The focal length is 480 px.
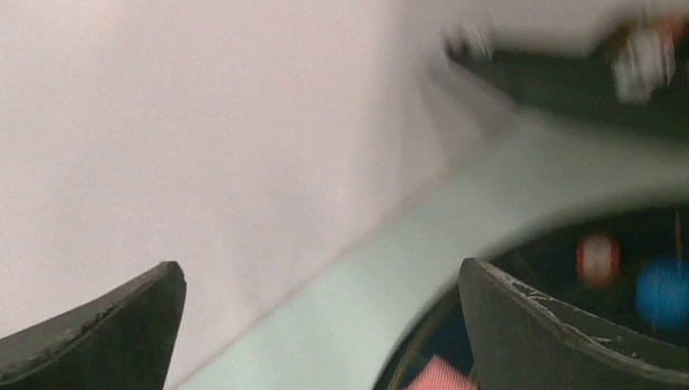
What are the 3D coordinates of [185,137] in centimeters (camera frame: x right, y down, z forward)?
(-18.2, -6.6, 54.5)

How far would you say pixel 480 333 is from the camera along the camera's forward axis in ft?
0.424

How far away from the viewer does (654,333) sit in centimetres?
45.7

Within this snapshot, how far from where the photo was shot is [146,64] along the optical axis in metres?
0.494

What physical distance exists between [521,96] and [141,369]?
490 millimetres

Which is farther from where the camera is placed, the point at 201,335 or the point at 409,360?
the point at 201,335

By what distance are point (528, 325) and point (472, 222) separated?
57.4 cm

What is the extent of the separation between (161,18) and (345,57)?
0.699 feet

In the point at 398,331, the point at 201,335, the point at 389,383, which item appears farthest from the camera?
the point at 201,335

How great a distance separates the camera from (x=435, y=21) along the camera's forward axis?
620 millimetres

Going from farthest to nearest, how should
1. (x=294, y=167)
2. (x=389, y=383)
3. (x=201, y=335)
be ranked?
(x=201, y=335) → (x=294, y=167) → (x=389, y=383)

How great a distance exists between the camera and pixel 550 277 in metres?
0.545

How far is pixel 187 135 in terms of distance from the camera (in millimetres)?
545

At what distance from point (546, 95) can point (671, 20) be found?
0.368 metres

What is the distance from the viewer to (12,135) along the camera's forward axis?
0.469 meters

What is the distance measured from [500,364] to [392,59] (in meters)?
0.545

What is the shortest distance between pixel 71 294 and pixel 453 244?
0.488 metres

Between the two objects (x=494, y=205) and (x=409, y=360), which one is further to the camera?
(x=494, y=205)

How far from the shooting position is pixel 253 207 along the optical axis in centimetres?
62.4

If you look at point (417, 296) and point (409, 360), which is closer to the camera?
point (409, 360)

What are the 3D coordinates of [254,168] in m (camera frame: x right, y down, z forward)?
(-0.113, -0.032, 0.600)

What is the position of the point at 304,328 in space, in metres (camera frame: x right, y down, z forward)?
(-0.056, 0.185, 0.658)

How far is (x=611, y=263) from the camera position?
0.524 metres
